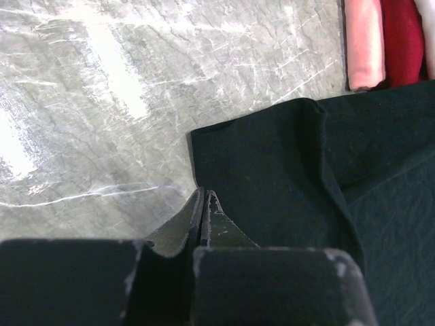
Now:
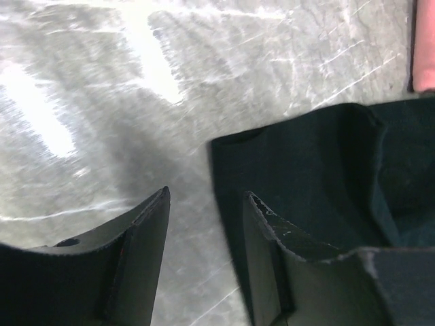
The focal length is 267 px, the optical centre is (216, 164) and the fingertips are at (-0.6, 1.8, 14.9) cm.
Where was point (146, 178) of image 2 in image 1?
[137, 166]
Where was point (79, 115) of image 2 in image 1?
[78, 112]
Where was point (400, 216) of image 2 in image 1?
[347, 188]
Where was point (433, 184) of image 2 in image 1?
[370, 163]
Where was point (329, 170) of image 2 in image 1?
[288, 154]
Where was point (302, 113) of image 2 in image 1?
[264, 108]
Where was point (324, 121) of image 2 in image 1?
[281, 113]
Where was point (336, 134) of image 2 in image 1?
[292, 124]
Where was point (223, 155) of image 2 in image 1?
[201, 145]
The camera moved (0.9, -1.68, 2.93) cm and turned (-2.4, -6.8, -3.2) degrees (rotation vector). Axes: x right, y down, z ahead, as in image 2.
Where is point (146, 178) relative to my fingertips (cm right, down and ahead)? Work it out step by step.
Same point in image 1: (137, 166)
Lens distortion: small
With the camera's turn undone = (137, 166) rotated by (2.4, 6.8, 3.2) degrees = (171, 151)
Disparity in y = 151 - 178 = -27 px
Pixels from centre = 151 - 164 = -13 px
Depth = (focal length * move down - pixels from centre * move ahead) / disparity = (267 * (-1.68) - (-13) * 2.93) / (-27) = (-448.56 - (-38.09)) / (-27) = -410.47 / (-27) = 15.2 cm
Right of the camera = (x - centre x) * depth / focal length = (146 - 216) * 15.2 / 267 = -4.0 cm
Down from the camera = (y - centre y) * depth / focal length = (178 - 164) * 15.2 / 267 = 0.8 cm
Offset = (right, down, depth) - fingertips = (-4.0, 0.8, 15.2) - (-0.6, 1.8, 14.9) = (-3.4, -1.0, 0.3) cm
Between the fingers? maybe
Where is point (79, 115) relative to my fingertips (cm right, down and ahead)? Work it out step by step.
Same point in image 1: (78, 112)
Lens distortion: small
With the camera's turn undone = (78, 112) rotated by (2.4, 6.8, 3.2) degrees = (118, 97)
Disparity in x = 118 - 79 = 39 px
Pixels from centre = 118 - 216 = -98 px
Depth = (focal length * move right - pixels from centre * move ahead) / disparity = (267 * 0.9 - (-98) * 2.93) / 39 = (240.3 - (-287.14)) / 39 = 527.44 / 39 = 13.5 cm
Right of the camera = (x - centre x) * depth / focal length = (79 - 216) * 13.5 / 267 = -6.9 cm
Down from the camera = (y - centre y) * depth / focal length = (115 - 164) * 13.5 / 267 = -2.5 cm
Offset = (right, down, depth) - fingertips = (-6.9, -2.5, 13.5) - (-0.6, 1.8, 14.9) = (-6.3, -4.3, -1.4) cm
Between the fingers? no
